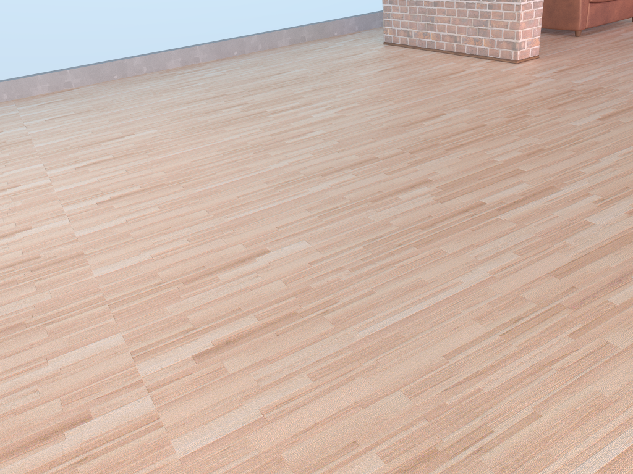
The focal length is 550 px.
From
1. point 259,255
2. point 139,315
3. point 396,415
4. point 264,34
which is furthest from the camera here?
point 264,34

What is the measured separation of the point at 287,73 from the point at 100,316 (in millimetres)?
2879

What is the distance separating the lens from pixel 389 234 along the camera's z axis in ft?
5.55

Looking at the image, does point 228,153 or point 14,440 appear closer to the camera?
point 14,440

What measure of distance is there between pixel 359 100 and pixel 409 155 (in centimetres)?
97

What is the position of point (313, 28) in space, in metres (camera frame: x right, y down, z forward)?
(-0.03, -1.95, 5.12)

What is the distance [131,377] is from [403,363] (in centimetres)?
61

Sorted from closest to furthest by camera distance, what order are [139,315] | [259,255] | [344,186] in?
[139,315]
[259,255]
[344,186]

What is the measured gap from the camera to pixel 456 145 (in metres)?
2.32

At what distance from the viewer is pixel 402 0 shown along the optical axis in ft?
14.0

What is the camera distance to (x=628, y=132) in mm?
2254

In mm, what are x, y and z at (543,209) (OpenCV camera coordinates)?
(719, -87, 1734)

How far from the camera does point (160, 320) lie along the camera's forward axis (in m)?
1.41

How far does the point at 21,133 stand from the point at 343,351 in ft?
9.20

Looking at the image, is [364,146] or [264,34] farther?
[264,34]

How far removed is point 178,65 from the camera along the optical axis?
462 centimetres

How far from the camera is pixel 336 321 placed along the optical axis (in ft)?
4.36

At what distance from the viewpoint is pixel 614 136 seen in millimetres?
2232

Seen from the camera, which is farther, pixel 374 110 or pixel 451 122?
pixel 374 110

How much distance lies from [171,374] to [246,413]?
0.23 meters

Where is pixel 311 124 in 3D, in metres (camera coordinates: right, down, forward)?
(-0.02, -0.57, 2.78)

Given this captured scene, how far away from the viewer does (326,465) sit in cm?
97

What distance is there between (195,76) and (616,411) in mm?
3851
